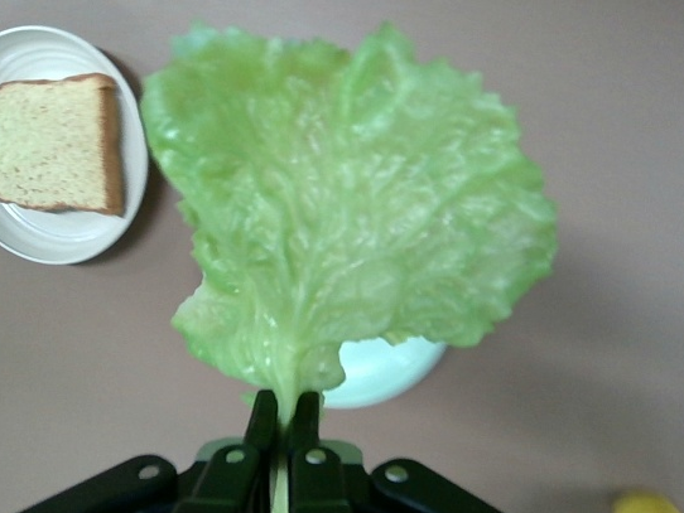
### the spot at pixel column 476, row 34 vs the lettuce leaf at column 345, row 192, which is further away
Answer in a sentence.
Between the lettuce leaf at column 345, row 192 and the spot at pixel column 476, row 34, the one that lies farther from the camera is the spot at pixel column 476, row 34.

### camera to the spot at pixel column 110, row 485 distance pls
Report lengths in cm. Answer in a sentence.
Looking through the camera, the spot at pixel column 110, row 485 is about 10.5 cm away.

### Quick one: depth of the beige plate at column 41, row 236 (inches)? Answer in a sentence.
Measured from the camera, the beige plate at column 41, row 236 is 17.1 in away.

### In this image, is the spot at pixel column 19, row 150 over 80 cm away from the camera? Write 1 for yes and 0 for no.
0

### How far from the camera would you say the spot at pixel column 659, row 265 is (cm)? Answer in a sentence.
The estimated depth of the spot at pixel column 659, row 265 from the camera is 36.3 cm.

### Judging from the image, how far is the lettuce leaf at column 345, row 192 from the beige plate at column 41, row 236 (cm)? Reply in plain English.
Straight-line distance, the lettuce leaf at column 345, row 192 to the beige plate at column 41, row 236: 40.7 cm.

